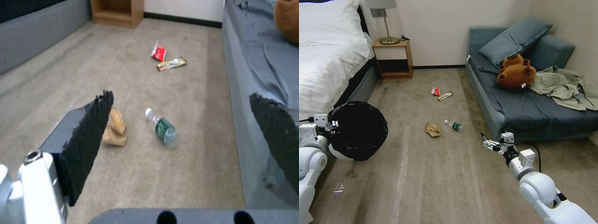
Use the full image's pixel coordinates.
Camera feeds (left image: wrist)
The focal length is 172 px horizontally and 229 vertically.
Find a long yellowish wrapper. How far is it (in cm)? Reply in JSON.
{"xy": [171, 63], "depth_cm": 116.2}
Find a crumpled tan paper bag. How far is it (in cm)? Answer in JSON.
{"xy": [114, 129], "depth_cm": 68.0}
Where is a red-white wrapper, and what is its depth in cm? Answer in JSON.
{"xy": [158, 51], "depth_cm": 122.1}
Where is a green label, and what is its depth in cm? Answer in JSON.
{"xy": [161, 128], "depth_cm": 67.8}
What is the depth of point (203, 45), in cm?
142.8
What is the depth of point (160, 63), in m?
1.15
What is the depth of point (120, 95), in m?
0.90
